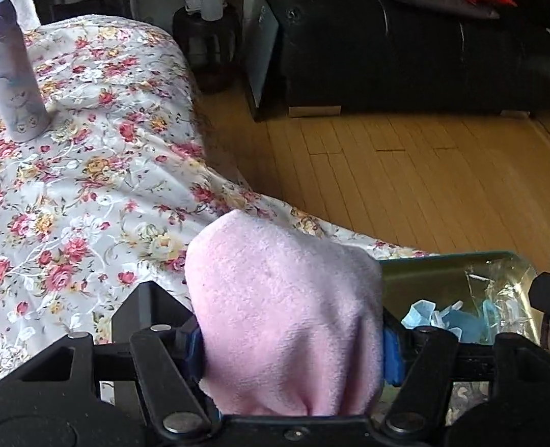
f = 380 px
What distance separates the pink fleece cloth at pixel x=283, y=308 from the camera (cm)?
It's roughly 10.5cm from the lens.
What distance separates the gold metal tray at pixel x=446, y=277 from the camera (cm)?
It's roughly 30.6cm from the lens.
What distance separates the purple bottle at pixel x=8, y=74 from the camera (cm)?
It's roughly 32.5cm from the lens.
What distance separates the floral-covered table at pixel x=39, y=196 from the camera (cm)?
It's roughly 33.1cm from the lens.
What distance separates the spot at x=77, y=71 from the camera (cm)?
It's roughly 48.8cm from the lens.
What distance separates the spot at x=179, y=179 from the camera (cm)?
It's roughly 36.5cm from the lens.
